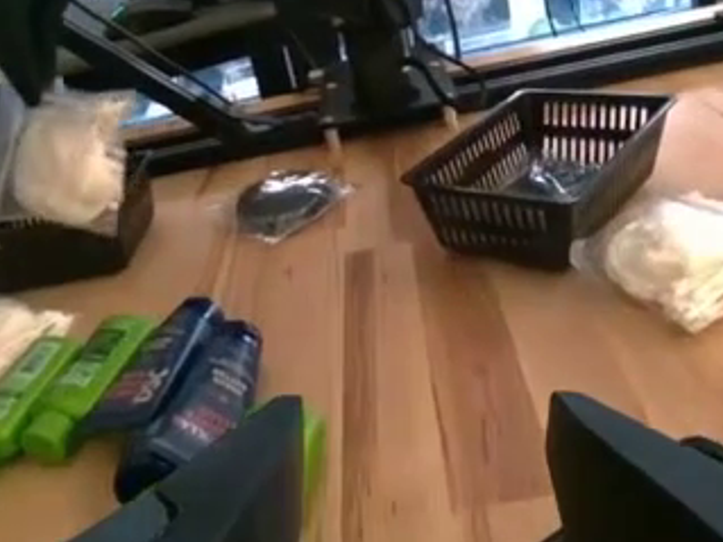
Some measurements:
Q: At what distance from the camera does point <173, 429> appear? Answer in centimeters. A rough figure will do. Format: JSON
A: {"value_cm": 32}
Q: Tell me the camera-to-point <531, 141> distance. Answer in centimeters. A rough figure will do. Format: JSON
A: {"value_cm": 53}
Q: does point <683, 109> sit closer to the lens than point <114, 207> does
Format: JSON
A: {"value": false}
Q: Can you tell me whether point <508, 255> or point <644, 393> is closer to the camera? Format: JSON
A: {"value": "point <644, 393>"}
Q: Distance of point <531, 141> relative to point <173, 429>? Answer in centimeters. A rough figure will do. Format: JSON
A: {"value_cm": 33}
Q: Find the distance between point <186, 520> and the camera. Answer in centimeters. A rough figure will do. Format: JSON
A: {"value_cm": 7}
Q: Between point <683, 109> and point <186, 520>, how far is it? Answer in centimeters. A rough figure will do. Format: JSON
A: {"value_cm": 59}
